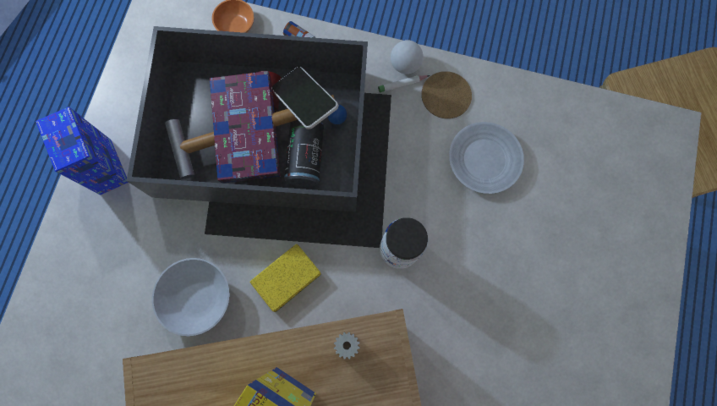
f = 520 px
Operator: what's the real distance the bowl near (232, 16) to the box near (81, 151)
In centimeters, please.
Robot: Roughly 44.0cm.
Operator: Which sits in front relative to the camera, the box near (81, 151) or the plate near (486, 157)?
Robot: The box.
Operator: What's the distance to the point at (123, 104) from the camera position? In centimeters, please.
Robot: Roughly 105.9cm.
